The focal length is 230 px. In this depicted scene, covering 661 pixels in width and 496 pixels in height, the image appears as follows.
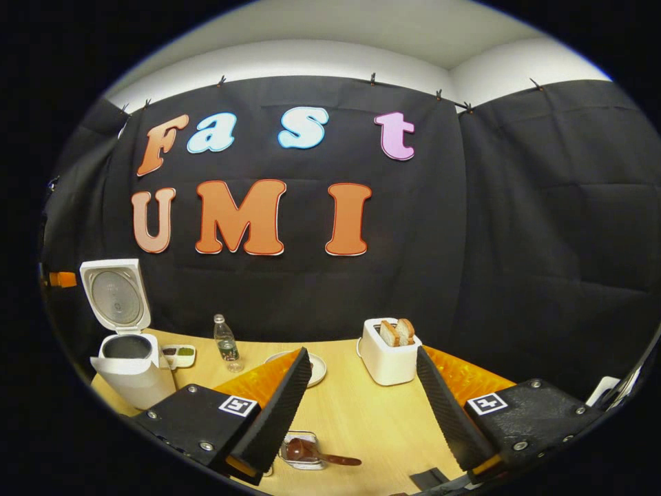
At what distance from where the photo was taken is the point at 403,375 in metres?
0.474

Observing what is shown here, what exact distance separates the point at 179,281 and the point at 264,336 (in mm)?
446

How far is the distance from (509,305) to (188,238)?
1251 mm

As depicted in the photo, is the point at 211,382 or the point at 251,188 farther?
the point at 251,188

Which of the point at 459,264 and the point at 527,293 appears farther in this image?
the point at 459,264

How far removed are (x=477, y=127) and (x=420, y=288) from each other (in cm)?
95.2

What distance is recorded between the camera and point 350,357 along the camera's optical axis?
2.157 ft

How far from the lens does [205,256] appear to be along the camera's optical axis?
2.532 ft

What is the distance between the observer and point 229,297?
80.3 cm

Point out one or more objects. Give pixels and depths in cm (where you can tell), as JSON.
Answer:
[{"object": "clear chopstick holder", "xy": [312, 465]}, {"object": "white toaster", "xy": [387, 355], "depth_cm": 46.5}, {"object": "small divided dish", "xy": [180, 355]}, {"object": "water bottle", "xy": [226, 343]}, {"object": "wooden table", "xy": [367, 420], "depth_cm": 35.8}, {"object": "rice cooker", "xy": [126, 372]}]

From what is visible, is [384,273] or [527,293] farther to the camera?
[384,273]

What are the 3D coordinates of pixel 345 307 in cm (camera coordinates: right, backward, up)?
(5.8, -86.1, -27.0)

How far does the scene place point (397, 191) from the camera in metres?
0.821

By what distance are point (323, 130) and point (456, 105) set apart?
0.797 meters

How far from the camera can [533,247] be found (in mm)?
527

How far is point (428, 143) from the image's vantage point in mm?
815

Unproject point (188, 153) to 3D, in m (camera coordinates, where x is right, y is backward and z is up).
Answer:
(-0.613, -0.707, 0.441)

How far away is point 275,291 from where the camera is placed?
2.691 feet
